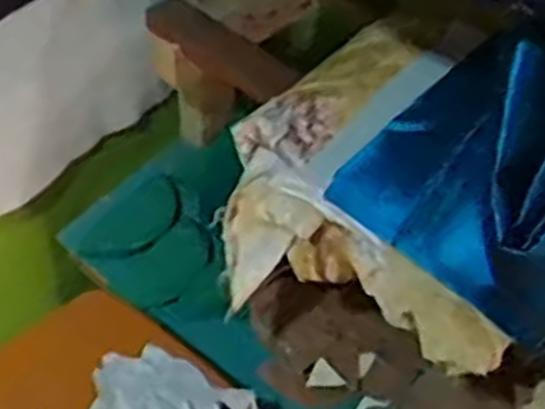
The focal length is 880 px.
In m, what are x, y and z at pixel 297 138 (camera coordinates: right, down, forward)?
(0.018, -0.048, 0.634)

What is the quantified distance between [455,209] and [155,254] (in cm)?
42.0

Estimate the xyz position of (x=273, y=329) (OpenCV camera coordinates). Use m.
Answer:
(0.001, 0.121, 0.852)

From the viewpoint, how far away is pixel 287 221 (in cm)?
65.1

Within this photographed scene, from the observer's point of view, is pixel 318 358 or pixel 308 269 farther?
pixel 318 358

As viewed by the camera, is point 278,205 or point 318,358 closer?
point 278,205

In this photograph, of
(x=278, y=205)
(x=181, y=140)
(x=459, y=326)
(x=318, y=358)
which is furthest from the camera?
(x=181, y=140)

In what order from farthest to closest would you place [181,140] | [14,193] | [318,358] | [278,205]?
[181,140] → [14,193] → [318,358] → [278,205]

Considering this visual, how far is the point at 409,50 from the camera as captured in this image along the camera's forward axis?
0.670 metres

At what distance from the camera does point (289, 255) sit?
2.192ft

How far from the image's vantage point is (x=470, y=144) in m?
0.591

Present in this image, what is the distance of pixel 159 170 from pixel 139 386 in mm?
338

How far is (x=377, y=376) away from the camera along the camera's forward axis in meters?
0.830

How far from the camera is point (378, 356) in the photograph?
83.1cm

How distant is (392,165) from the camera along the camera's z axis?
612 mm

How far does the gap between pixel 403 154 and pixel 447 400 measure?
0.950 ft

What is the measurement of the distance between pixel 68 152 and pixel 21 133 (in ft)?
0.218

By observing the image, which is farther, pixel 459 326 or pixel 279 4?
pixel 279 4

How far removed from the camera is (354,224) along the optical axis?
615 millimetres

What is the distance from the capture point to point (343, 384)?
2.652ft

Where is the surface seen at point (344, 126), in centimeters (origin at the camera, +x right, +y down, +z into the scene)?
(5.2, -5.6, 63.2)

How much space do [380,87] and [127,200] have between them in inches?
16.39

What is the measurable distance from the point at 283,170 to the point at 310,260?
76 millimetres
